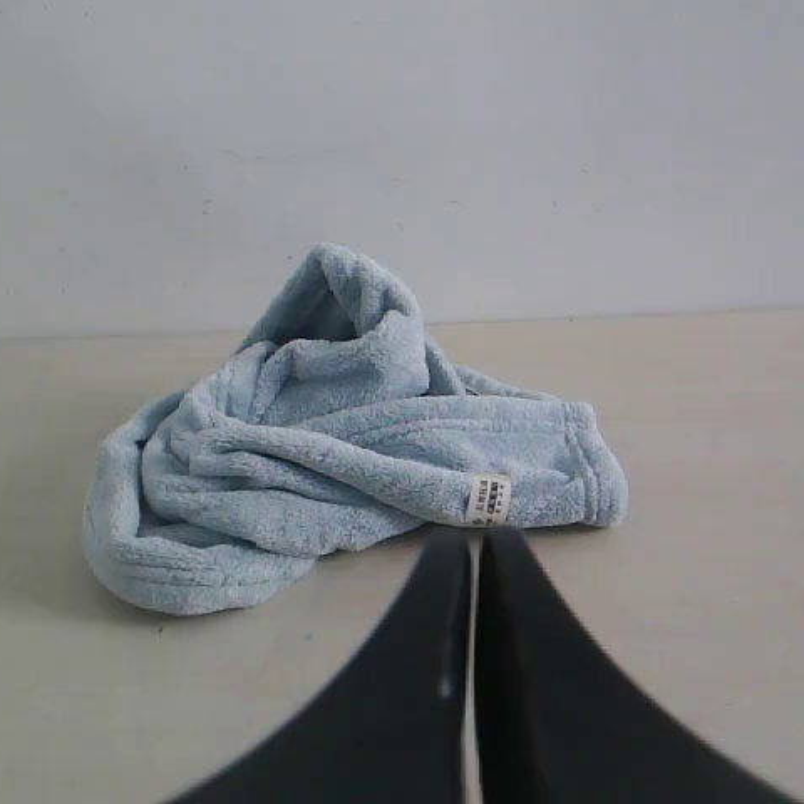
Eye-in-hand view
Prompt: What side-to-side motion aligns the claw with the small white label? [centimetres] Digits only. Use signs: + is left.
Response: -0.7

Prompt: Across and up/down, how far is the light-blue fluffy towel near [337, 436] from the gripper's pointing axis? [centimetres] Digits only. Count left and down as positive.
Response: [7.1, 10.9]

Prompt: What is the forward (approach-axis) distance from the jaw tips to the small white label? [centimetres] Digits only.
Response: 26.0

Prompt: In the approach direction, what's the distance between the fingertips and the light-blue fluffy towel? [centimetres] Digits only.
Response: 28.7

